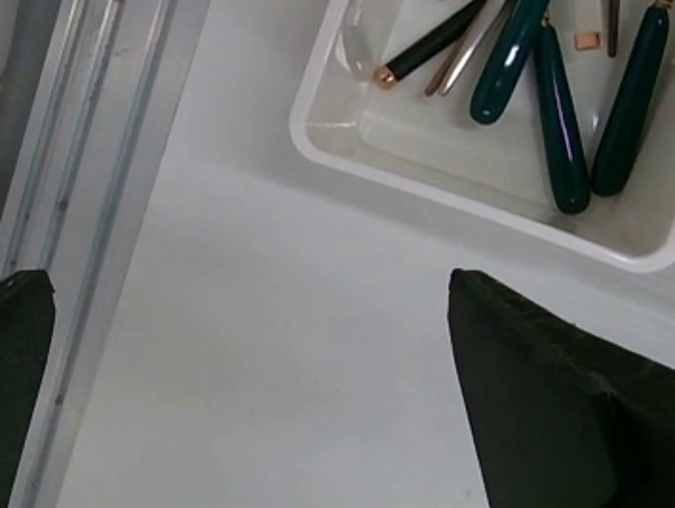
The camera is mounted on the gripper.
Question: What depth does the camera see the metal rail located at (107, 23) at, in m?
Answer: 0.404 meters.

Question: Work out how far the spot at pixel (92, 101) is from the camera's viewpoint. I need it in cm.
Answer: 41.0 centimeters.

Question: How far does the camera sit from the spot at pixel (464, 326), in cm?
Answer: 13.9 centimeters.

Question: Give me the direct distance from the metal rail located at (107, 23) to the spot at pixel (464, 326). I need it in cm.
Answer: 33.8 centimeters.

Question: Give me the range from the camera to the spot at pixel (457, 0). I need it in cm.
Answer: 34.7 centimeters.

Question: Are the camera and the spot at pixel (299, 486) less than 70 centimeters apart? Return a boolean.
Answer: True

